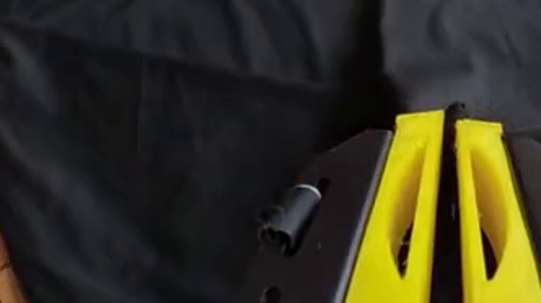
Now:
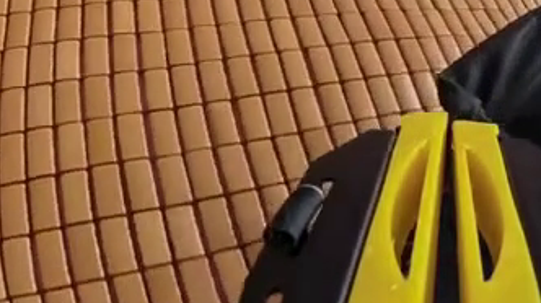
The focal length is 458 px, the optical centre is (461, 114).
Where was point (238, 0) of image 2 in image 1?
out of view
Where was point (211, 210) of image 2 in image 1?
out of view
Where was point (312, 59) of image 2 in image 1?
out of view
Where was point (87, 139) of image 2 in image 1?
out of view
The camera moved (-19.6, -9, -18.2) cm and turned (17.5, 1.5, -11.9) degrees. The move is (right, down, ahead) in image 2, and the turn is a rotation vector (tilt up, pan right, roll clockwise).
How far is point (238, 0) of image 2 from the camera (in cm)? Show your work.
Same point in image 1: out of view, so can't triangulate
Depth ≈ 44.5 cm
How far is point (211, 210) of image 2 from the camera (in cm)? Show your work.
Same point in image 1: out of view, so can't triangulate
Depth ≈ 33.3 cm
